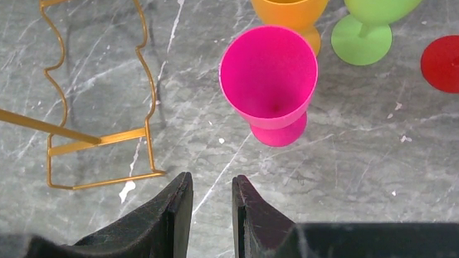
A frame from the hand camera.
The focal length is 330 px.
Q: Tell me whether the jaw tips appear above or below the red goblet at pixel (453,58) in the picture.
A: below
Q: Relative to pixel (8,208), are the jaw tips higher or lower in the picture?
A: higher
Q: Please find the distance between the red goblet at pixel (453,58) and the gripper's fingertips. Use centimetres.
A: 39.2
